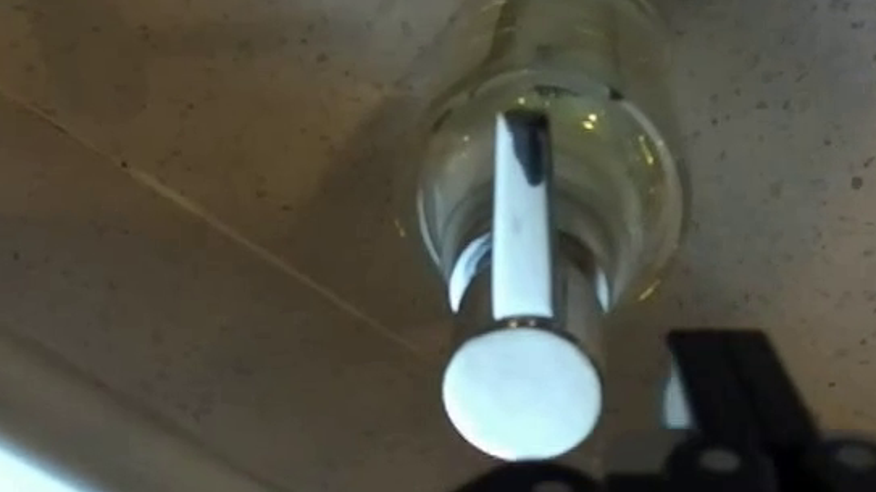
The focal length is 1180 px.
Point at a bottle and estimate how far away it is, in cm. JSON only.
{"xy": [544, 147], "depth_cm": 23.0}
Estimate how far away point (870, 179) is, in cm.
38.4
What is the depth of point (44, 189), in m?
0.362
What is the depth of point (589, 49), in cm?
28.8
